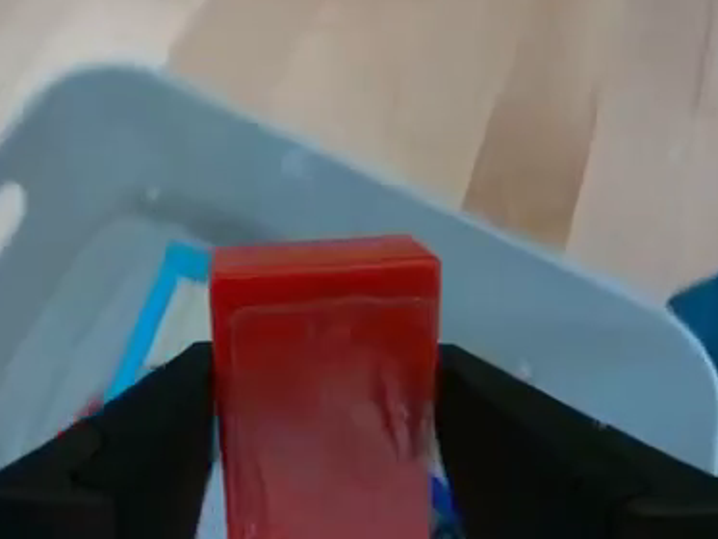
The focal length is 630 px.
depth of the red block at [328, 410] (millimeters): 91
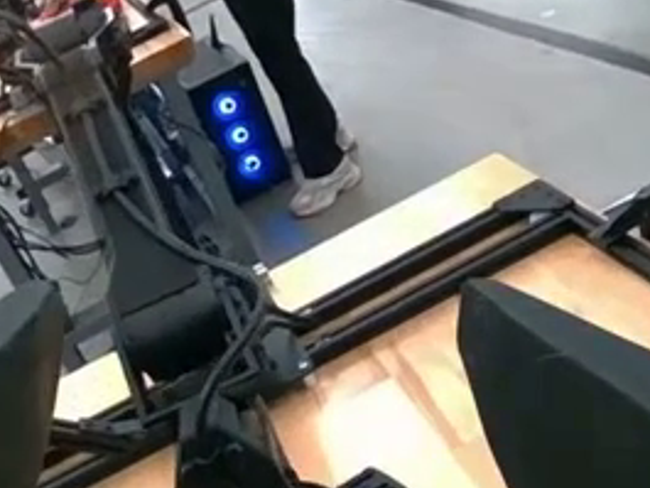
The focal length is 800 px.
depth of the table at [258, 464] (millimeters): 431
